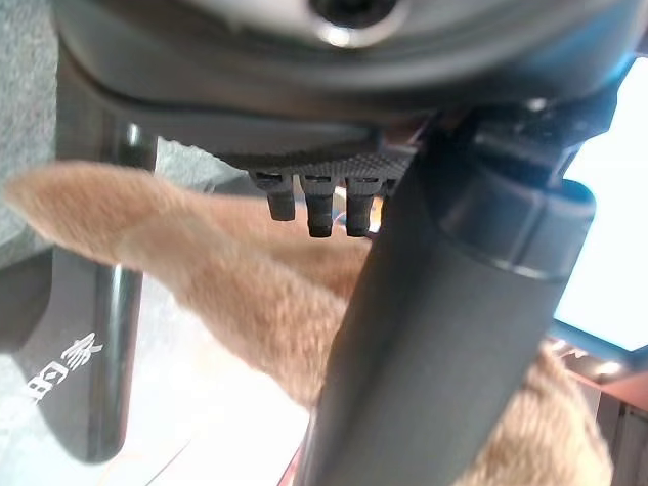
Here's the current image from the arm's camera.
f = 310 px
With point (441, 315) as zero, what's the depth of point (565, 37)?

-2.1 cm

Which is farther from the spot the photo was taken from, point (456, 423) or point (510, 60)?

point (456, 423)

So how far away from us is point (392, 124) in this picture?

5.6 cm

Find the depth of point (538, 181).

5.0 cm

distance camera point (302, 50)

4.6 cm

